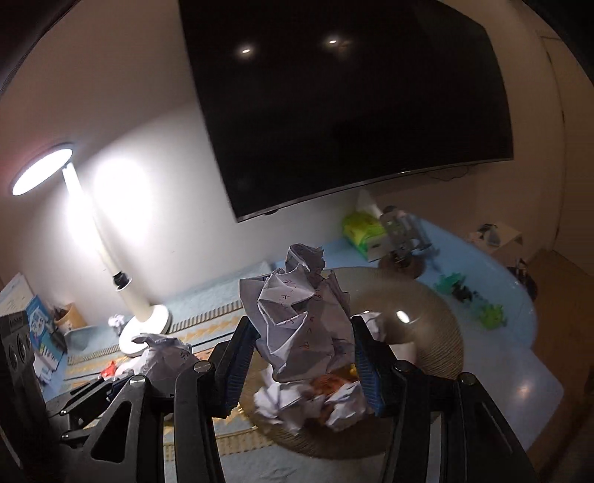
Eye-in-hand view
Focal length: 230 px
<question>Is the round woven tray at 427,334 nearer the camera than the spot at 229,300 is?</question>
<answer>yes</answer>
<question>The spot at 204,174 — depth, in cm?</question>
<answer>40.5 centimeters, roughly.</answer>
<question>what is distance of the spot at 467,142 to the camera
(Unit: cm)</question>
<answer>The camera is 40.3 centimeters from the spot at 467,142.</answer>
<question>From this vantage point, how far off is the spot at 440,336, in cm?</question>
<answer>I'd say 21.9 centimeters.</answer>
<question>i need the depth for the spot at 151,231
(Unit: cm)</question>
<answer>Its depth is about 42.1 centimeters.</answer>
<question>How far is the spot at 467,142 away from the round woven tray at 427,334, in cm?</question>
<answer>Around 50.5 centimeters, point to point.</answer>
